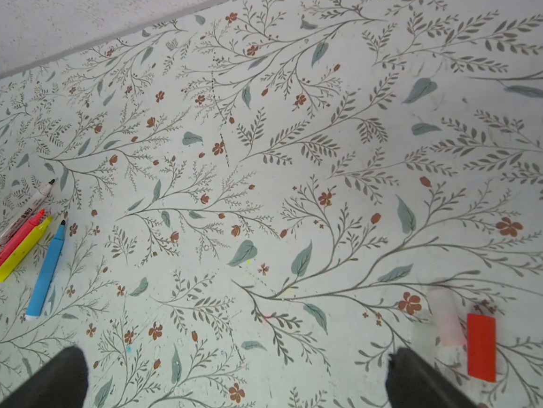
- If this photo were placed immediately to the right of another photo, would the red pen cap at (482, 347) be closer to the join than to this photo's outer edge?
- no
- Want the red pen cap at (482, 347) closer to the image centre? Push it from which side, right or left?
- right
